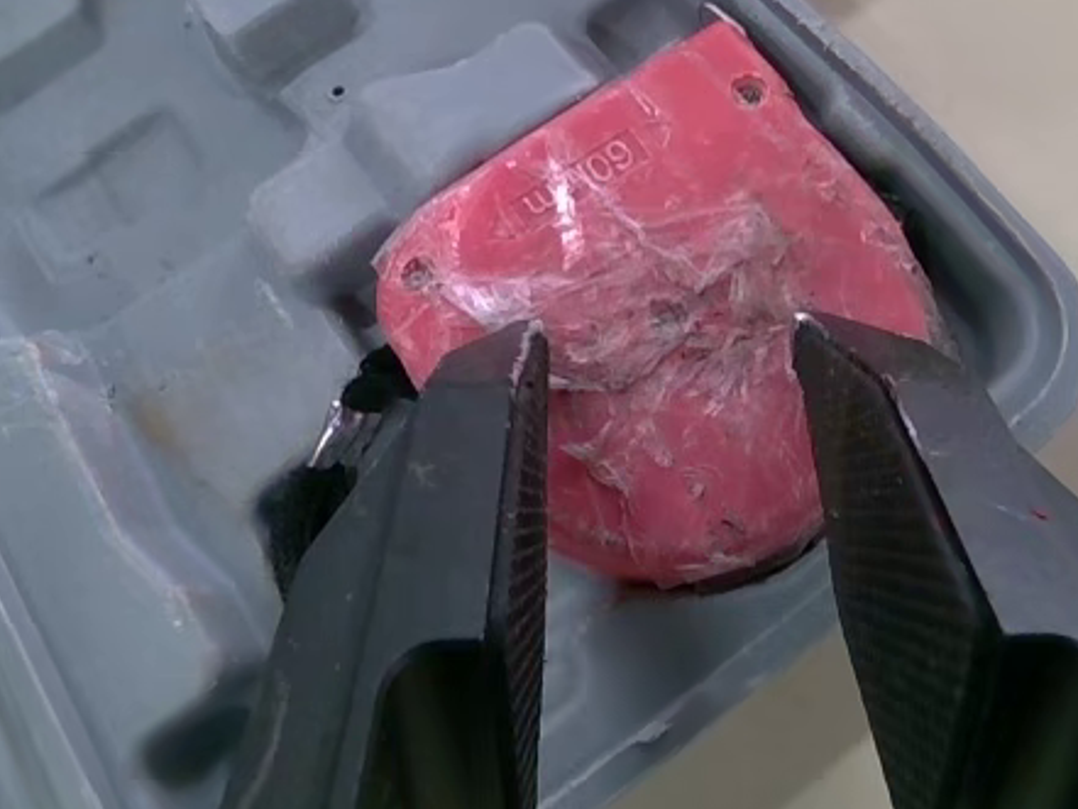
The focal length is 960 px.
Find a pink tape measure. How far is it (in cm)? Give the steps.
Location: (661, 274)
Edges: (521, 136), (817, 497)
Size in the image = sqrt((817 - 521)^2 + (497 - 136)^2) = 467 px
Actual size ≈ 5.1 cm
Depth = focal length * actual size / size in the image = 960 * 5.1 / 467 = 10.5 cm
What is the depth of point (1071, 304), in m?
0.095
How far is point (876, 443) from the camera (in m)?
0.076
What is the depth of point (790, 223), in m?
0.102
